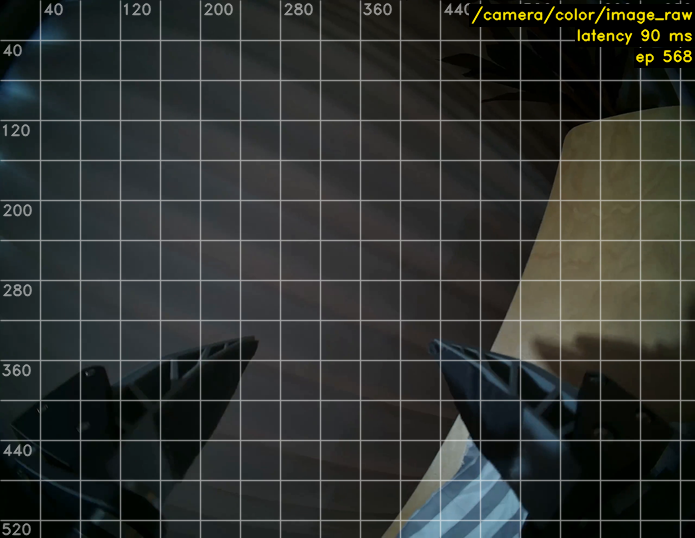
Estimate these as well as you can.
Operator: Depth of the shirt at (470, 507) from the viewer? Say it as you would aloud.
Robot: seventeen centimetres
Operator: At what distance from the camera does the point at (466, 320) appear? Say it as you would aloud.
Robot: eighty-eight centimetres
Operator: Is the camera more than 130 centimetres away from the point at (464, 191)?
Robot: no
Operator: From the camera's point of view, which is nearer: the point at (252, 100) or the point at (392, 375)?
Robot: the point at (252, 100)
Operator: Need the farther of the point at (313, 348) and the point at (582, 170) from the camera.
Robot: the point at (313, 348)
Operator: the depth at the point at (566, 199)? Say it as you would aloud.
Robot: twenty-five centimetres
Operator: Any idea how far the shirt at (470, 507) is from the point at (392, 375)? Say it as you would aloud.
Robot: sixty-seven centimetres
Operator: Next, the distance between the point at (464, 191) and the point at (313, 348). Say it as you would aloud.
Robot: sixty-seven centimetres
